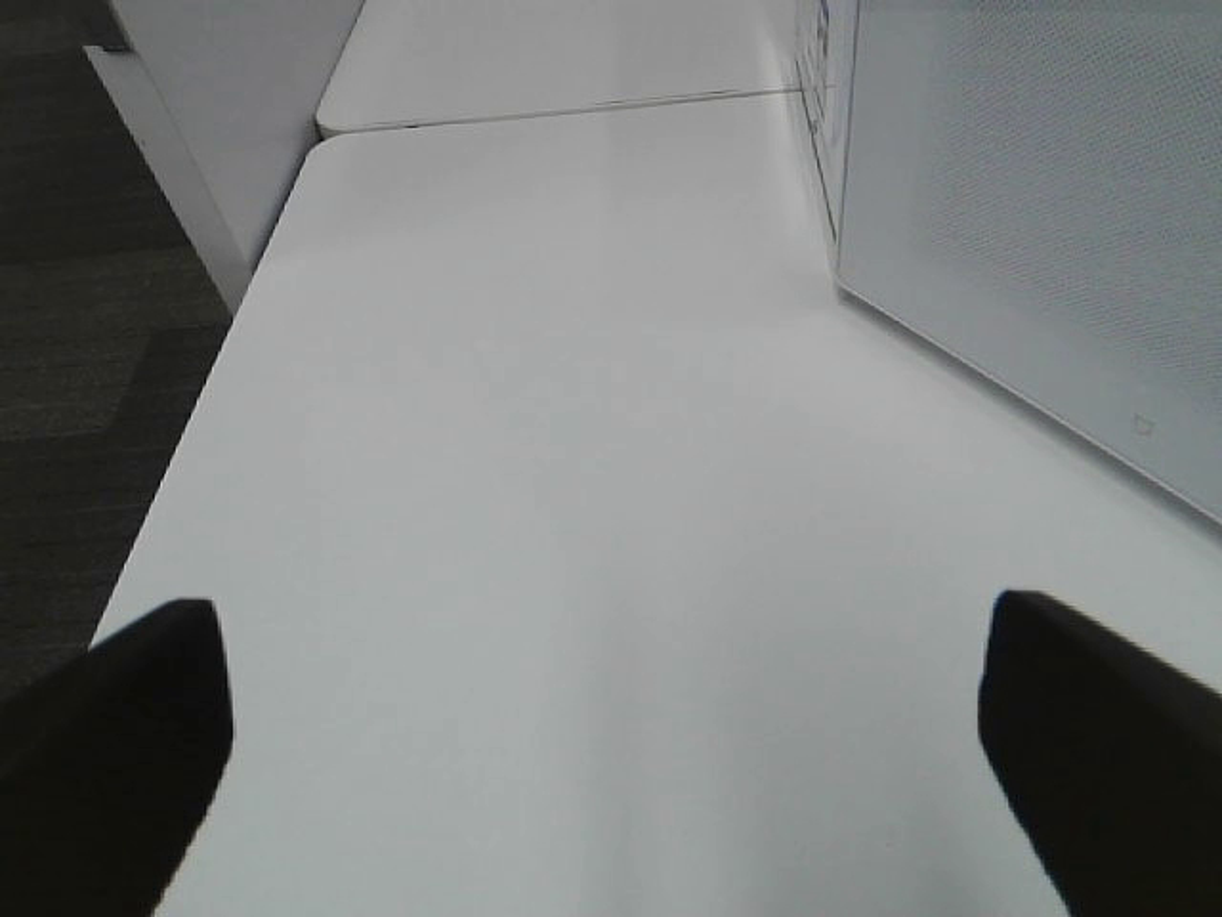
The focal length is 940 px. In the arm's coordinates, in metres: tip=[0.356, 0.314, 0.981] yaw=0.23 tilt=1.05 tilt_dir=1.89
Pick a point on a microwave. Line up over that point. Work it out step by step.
Microwave: at (1020, 151)
Spot straight below the gripper: below the picture
Offset right in the picture ≈ 0.142 m
Offset up in the picture ≈ 0.255 m
Picture right, in the arm's axes = (cos(yaw), sin(yaw)) = (cos(0.23), sin(0.23)) = (0.974, 0.228)
Picture up, in the arm's axes = (-sin(yaw), cos(yaw)) = (-0.228, 0.974)
Move = offset right × picture right + offset up × picture up = 0.142 × (0.974, 0.228) + 0.255 × (-0.228, 0.974) = (0.080, 0.281) m
New position = tip + move = (0.356, 0.314) + (0.080, 0.281) = (0.436, 0.595) m
Distance to move = √(0.080² + 0.281²) = 0.292 m
Lined up already (within 0.02 m)? 0.292 ≥ 0.02, so no
